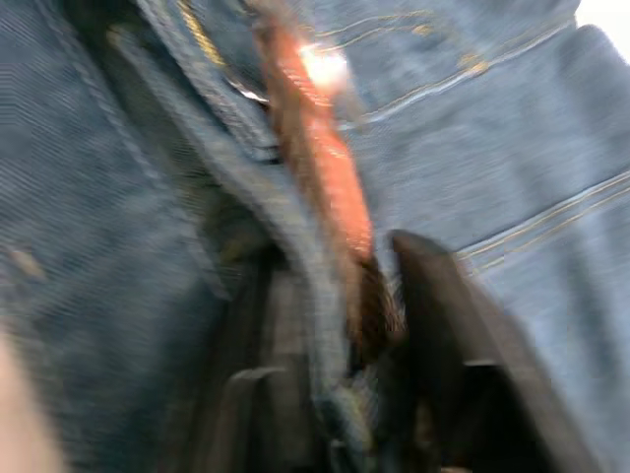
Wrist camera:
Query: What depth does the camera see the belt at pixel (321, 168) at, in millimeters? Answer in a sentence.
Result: The camera is separated from the belt at pixel (321, 168) by 88 mm.
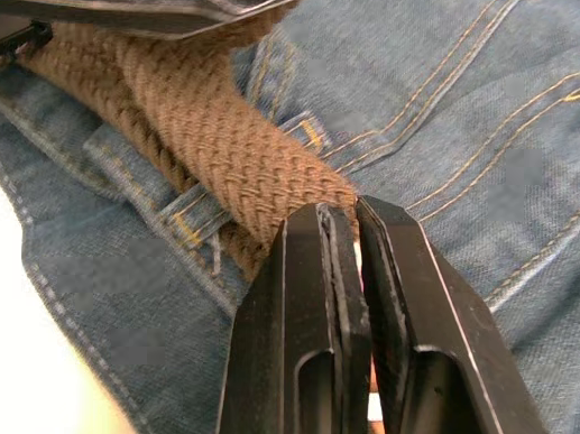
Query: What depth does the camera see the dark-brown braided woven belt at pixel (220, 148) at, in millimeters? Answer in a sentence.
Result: The camera is separated from the dark-brown braided woven belt at pixel (220, 148) by 106 mm.
